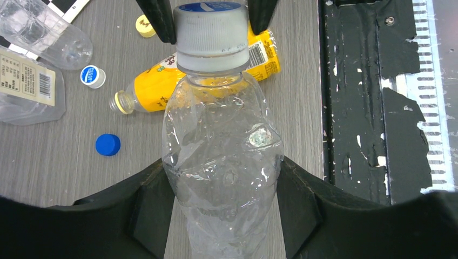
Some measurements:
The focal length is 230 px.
the plain blue cap at x=108, y=142 est. width - 32 mm
range to the small yellow cap at x=143, y=27 - 330 mm
sensor-to-plain blue cap at x=108, y=142 distance - 311 mm
